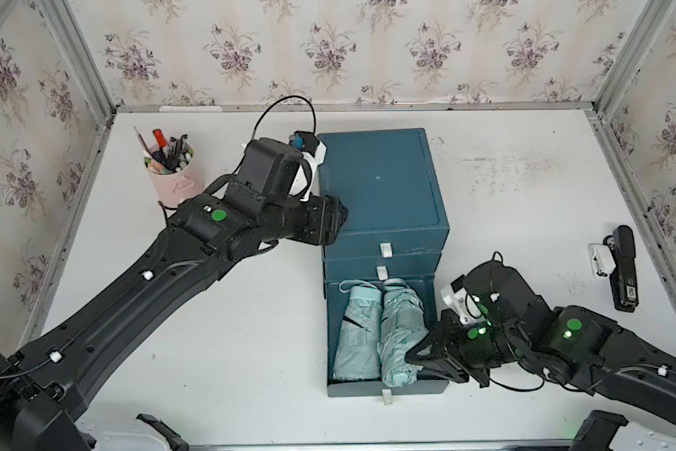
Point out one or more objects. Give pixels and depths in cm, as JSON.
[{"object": "black stapler device", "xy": [624, 281], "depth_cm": 91.4}]
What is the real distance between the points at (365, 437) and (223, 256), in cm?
43.5
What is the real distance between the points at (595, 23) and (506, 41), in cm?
18.2
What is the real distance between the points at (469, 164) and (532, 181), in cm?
13.7
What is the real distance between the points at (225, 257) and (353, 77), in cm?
74.3
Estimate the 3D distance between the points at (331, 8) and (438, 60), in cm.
27.9
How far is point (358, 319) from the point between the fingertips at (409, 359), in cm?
12.9
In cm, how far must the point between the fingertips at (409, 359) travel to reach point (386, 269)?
14.1
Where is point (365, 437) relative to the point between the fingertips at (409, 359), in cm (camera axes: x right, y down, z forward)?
-6.3, 12.6, 2.5
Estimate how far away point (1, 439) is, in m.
0.427
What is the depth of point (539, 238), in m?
1.008
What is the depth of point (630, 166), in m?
1.174
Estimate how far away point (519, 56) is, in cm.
118.9
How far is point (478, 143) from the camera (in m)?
1.180
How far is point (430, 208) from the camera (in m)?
0.786
